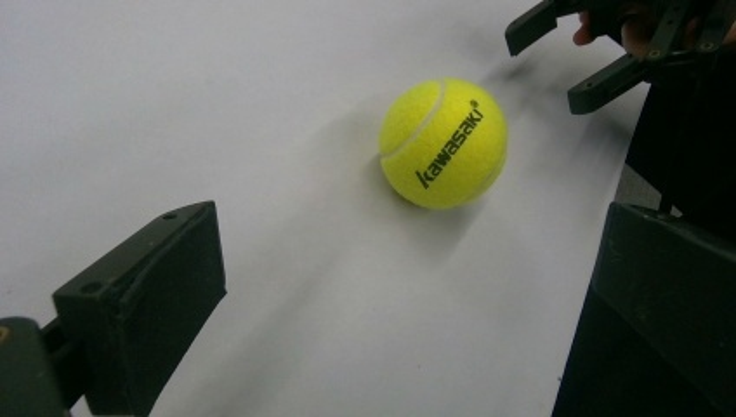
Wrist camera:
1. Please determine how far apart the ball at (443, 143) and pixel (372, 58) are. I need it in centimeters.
Approximately 13.1 cm
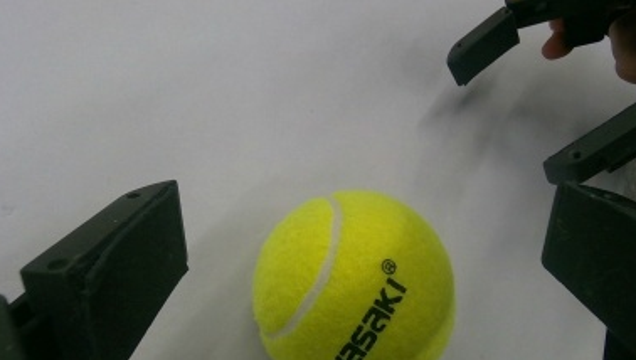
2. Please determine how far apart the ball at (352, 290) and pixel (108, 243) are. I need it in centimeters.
Approximately 5.7 cm
